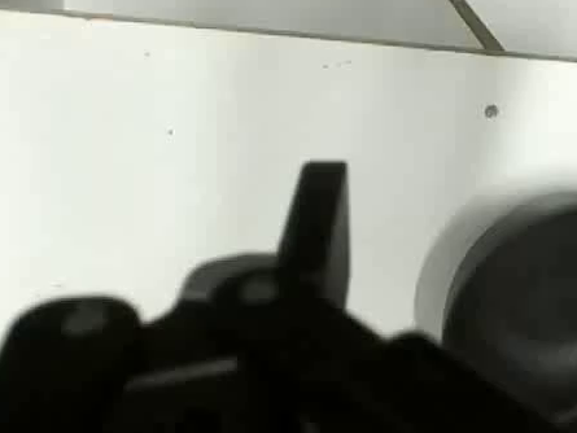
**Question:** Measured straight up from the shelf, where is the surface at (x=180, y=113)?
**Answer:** Approx. 0.0in.

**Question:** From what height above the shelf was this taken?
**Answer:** Approx. 20.2in.

